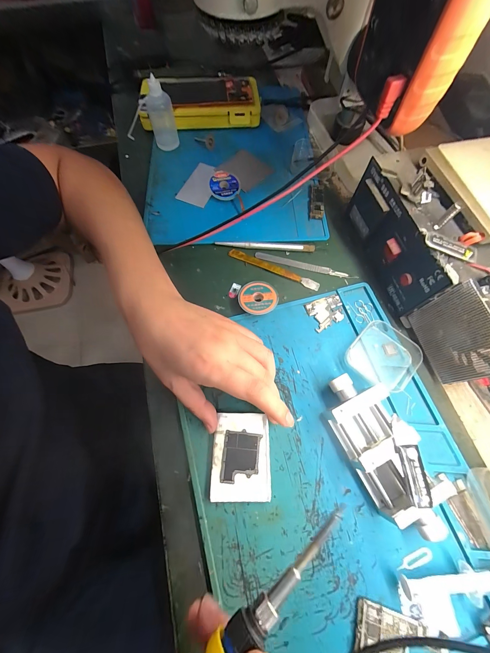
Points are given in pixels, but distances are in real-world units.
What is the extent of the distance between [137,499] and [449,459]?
16.45 inches

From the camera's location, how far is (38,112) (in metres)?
0.730

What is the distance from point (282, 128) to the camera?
0.404 m

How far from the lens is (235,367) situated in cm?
20.2

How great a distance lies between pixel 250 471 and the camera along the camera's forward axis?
0.227m

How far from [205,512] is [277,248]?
29.3 cm

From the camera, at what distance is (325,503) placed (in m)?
0.222

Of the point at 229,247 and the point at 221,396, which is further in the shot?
the point at 229,247

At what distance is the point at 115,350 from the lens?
1.081 metres

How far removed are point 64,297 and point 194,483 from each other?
118.5cm

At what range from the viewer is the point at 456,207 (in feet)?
0.691

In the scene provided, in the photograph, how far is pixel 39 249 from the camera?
1.074 m

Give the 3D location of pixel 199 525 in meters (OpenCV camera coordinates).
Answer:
(-0.039, 0.171, 0.215)

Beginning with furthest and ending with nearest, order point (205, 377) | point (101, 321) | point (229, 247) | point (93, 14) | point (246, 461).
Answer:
point (101, 321), point (93, 14), point (229, 247), point (246, 461), point (205, 377)

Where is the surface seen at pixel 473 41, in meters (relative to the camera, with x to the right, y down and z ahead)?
(0.142, -0.177, 0.155)

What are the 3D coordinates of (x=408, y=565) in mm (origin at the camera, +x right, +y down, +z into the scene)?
(135, 197, 206)

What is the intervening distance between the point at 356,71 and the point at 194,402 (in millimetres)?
325

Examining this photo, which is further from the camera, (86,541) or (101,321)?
(101,321)

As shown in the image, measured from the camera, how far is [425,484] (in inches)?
7.84

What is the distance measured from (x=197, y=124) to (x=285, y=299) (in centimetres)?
33.0

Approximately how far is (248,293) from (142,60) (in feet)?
1.461

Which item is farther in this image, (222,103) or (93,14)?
(93,14)

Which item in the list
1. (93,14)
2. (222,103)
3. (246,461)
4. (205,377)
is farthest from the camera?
(93,14)
